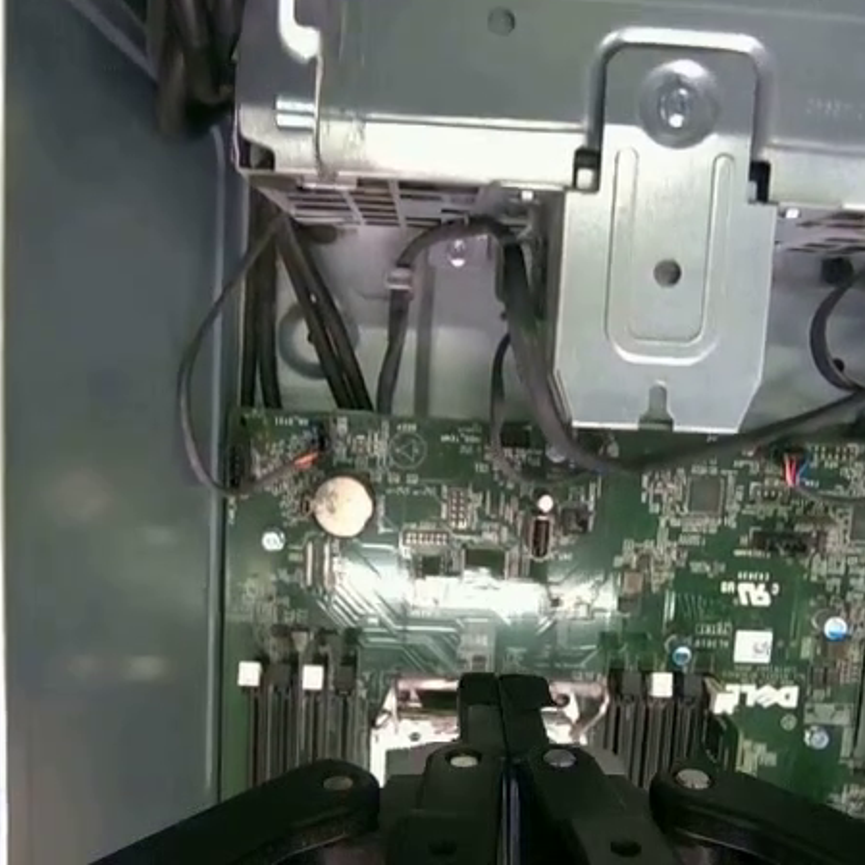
Tapping the green motherboard near (707, 609) on its right edge sends it which way, away from the centre or toward the centre of the image? -> toward the centre
Should someone behind the camera, looking the same way, grab the metal bracket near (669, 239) with their right or left hand to avoid reaching across their body? -> right
Turning the camera which way, left or right, would succeed in moving the green motherboard near (707, 609) toward the centre of the frame? -> right
